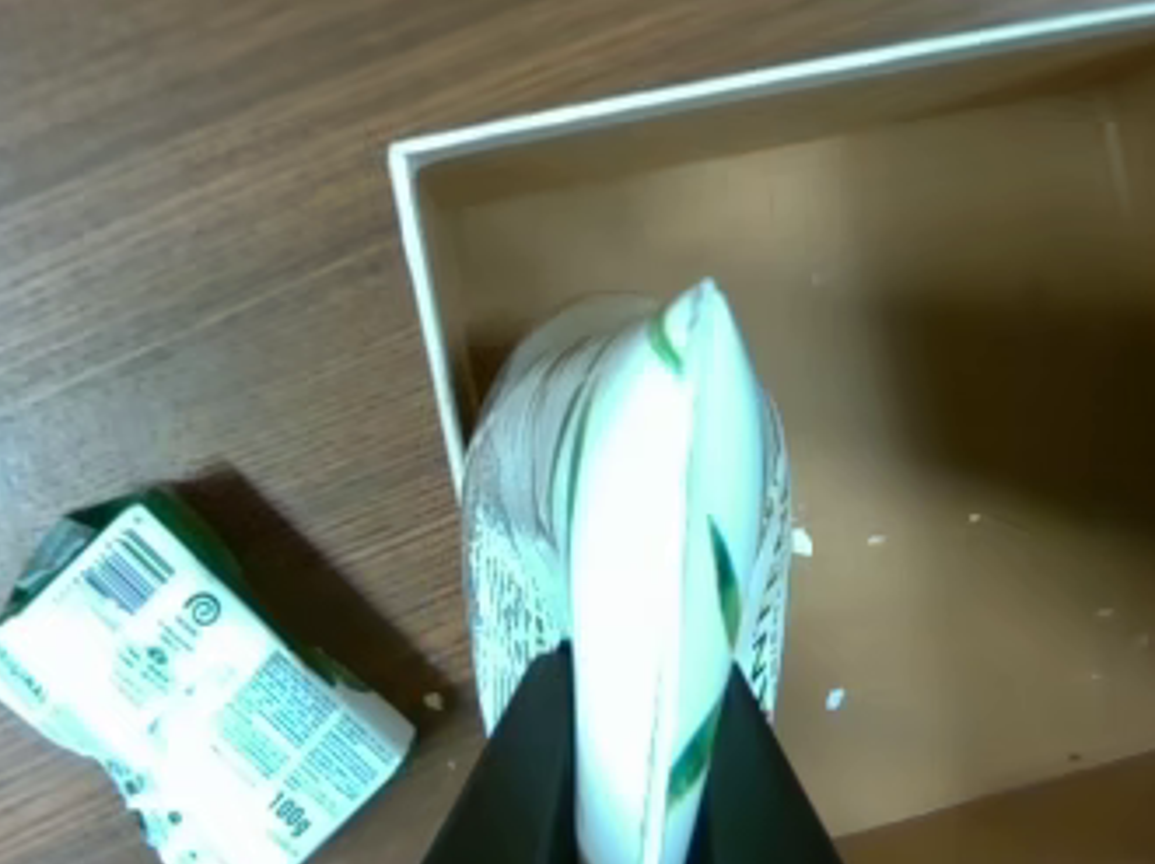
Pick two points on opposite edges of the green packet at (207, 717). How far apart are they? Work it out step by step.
True span: about 9.2 cm
Opposite edges: (38, 551), (327, 835)
Apparent span = sqrt((327 - 38)^2 + (835 - 551)^2) = 405 px
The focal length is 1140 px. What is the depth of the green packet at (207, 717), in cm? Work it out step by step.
Depth = focal length * true span / apparent span = 1140 * 9.2 / 405 = 25.9 cm
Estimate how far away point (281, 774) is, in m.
0.250
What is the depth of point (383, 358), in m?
0.284
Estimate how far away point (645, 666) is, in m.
0.077
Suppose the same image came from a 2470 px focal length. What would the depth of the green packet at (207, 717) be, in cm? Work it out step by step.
Depth = focal length * true span / apparent span = 2470 * 9.2 / 405 = 56.1 cm
